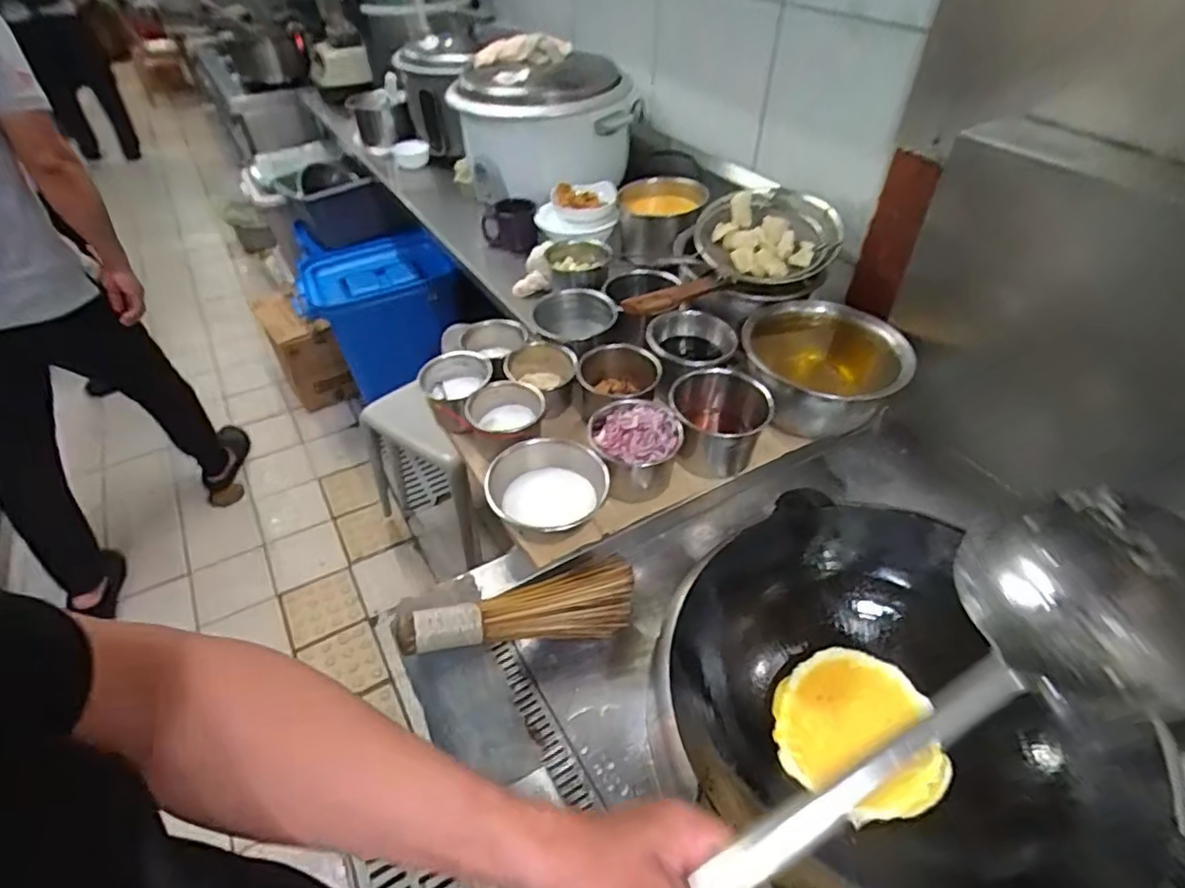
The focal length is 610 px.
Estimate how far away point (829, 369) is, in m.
0.950
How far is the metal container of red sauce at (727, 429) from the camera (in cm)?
95.8
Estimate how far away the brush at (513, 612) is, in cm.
76.6
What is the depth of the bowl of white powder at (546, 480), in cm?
88.3
